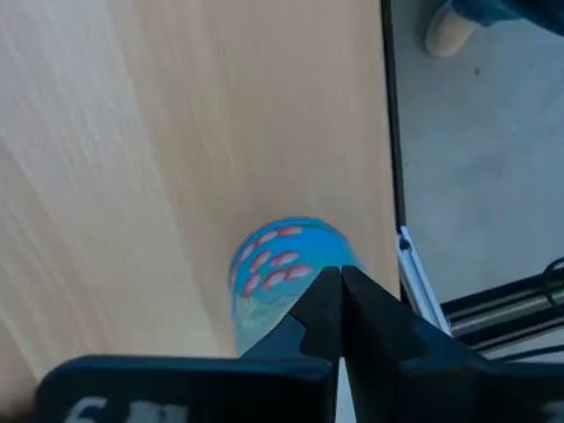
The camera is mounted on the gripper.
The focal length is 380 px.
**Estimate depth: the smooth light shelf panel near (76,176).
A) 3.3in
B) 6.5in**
B)

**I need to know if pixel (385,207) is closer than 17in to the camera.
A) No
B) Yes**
B)

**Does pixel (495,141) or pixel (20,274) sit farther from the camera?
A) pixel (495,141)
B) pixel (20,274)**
A)

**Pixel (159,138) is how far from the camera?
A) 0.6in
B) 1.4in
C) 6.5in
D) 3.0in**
C)

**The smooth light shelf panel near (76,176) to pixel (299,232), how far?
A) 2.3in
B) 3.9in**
B)

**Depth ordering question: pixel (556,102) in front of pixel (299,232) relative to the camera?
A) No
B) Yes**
A)

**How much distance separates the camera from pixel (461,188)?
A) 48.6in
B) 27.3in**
A)

